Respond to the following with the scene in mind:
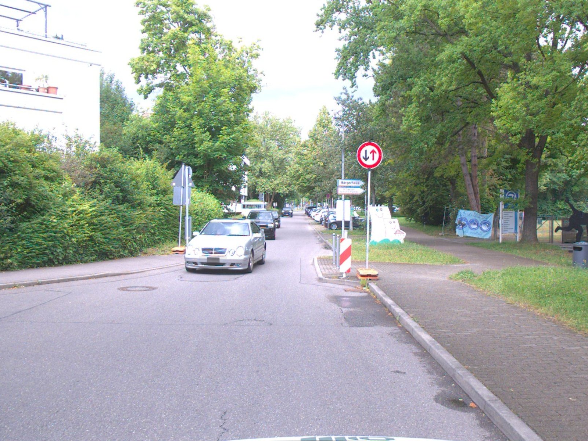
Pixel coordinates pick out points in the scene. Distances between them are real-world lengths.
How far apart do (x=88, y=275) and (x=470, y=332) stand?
9.18 meters

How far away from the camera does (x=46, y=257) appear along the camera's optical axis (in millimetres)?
14986

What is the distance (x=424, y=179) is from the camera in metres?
48.0

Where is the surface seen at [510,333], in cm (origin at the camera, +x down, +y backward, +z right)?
(128, -698, 258)

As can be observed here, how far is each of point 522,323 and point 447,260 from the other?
13536 mm

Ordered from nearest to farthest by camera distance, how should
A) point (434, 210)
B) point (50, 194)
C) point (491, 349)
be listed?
point (491, 349)
point (50, 194)
point (434, 210)

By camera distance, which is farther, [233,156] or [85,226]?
[233,156]

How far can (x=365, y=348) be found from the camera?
684 cm

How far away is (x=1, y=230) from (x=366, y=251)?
13.3 m

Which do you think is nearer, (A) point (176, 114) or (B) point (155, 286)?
(B) point (155, 286)

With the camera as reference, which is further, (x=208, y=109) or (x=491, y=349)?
(x=208, y=109)

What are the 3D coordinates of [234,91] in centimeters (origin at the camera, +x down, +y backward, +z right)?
(-792, -3825, -383)

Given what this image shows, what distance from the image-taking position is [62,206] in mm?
15945

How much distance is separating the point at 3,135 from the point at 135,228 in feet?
18.5

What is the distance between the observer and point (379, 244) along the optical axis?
25.3 meters

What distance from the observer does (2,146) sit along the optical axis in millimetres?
13714

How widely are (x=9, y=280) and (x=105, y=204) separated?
18.1ft

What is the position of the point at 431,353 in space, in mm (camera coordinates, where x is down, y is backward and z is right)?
(1395, -6492, 1512)

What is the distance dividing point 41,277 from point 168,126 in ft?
82.5

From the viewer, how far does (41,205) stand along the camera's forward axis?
15.1 meters

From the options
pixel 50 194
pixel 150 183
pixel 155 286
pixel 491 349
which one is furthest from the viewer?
pixel 150 183

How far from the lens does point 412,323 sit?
802 centimetres

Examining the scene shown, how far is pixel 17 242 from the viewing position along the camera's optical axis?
556 inches
